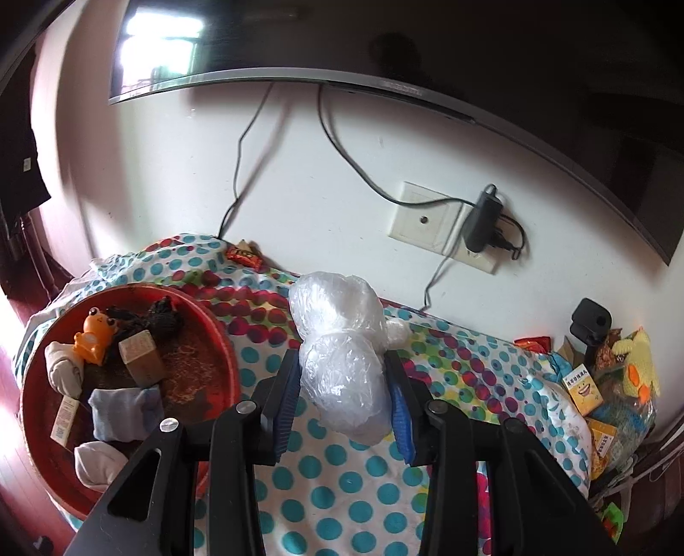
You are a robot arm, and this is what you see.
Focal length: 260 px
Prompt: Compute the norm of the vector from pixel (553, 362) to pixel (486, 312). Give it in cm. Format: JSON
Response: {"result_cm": 20}

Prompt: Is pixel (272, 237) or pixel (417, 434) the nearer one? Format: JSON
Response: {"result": "pixel (417, 434)"}

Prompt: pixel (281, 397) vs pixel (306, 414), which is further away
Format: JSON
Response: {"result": "pixel (306, 414)"}

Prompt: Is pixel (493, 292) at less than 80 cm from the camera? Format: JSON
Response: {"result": true}

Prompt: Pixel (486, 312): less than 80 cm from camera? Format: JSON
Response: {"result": true}

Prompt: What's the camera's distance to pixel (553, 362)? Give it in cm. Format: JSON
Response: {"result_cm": 38}

